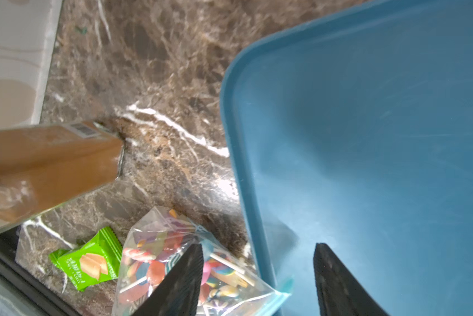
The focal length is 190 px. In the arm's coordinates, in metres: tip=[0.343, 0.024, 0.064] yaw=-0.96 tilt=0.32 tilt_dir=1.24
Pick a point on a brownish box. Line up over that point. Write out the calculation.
Brownish box: pixel (56, 162)
Where the gripper would land: (270, 202)
Gap right in the image ~ -0.129 m
Gap up in the image ~ 0.038 m
Image right, in the arm's axes = (cos(yaw), sin(yaw)) = (cos(-0.96), sin(-0.96)) = (0.574, -0.819)
Image up, in the arm's axes = (-sin(yaw), cos(yaw)) = (0.819, 0.574)
Move = gap right * image right + gap up * image up = -0.129 * (0.574, -0.819) + 0.038 * (0.819, 0.574) = (-0.043, 0.127) m
New position = tip + move = (0.343, 0.024) + (-0.043, 0.127) = (0.300, 0.151) m
Length of the move = sqrt((-0.043)**2 + 0.127**2) = 0.134 m
Lined up to begin with (within 0.02 m)? 0.134 >= 0.02, so no
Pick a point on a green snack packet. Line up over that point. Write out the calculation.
Green snack packet: pixel (88, 260)
Where the gripper would land: (270, 202)
Gap right in the image ~ -0.184 m
Gap up in the image ~ -0.073 m
Image right, in the arm's axes = (cos(yaw), sin(yaw)) = (cos(-0.96), sin(-0.96)) = (0.574, -0.819)
Image up, in the arm's axes = (-sin(yaw), cos(yaw)) = (0.819, 0.574)
Move = gap right * image right + gap up * image up = -0.184 * (0.574, -0.819) + (-0.073) * (0.819, 0.574) = (-0.165, 0.109) m
New position = tip + move = (0.343, 0.024) + (-0.165, 0.109) = (0.178, 0.133) m
Length of the move = sqrt((-0.165)**2 + 0.109**2) = 0.198 m
Lined up to begin with (within 0.02 m)? 0.198 >= 0.02, so no
